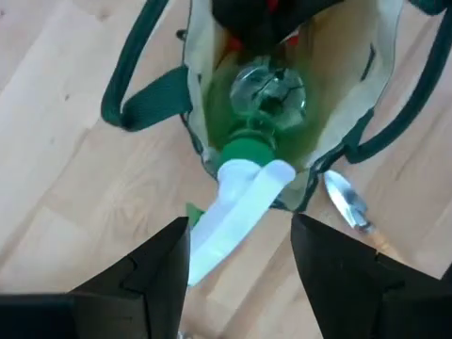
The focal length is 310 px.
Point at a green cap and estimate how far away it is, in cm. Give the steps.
Pixel: (249, 149)
Edge pixels: (221, 152), (273, 151)
Apparent span = √((273 - 221)² + (152 - 151)²) = 52 px
Actual span ≈ 2.8 cm
Distance from the camera = focal length × actual span / apparent span = 310 × 2.8 / 52 = 16.7 cm
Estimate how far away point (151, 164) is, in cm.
31.5
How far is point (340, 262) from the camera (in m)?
0.07
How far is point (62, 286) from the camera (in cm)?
31.2
